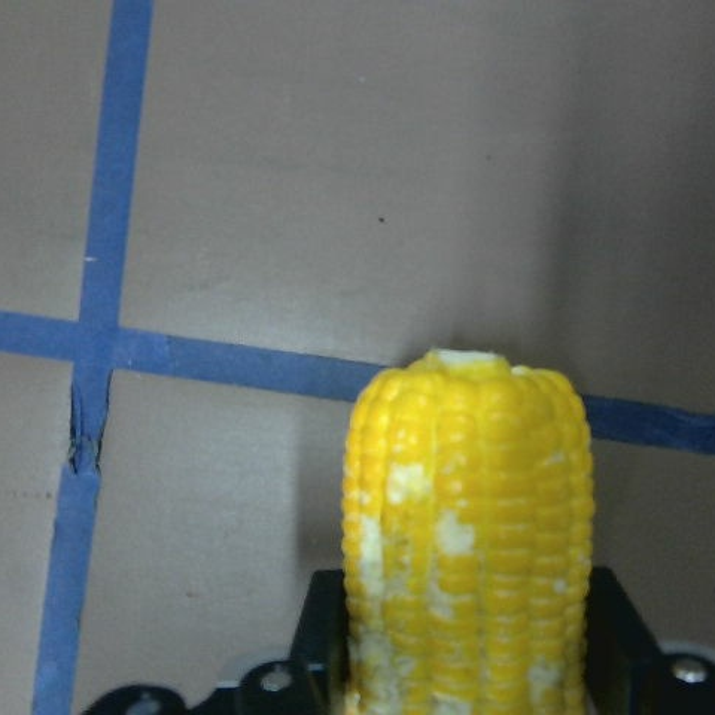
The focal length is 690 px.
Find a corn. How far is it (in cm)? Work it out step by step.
Location: (469, 499)
Edges: (343, 532), (590, 532)
Apparent size = 590 − 343 = 247 px
True size ≈ 4.5 cm
Distance = focal length × true size ÷ apparent size = 690 × 4.5 ÷ 247 = 12.6 cm
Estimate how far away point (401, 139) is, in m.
0.164
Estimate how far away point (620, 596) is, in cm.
13.9
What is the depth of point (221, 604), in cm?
17.1
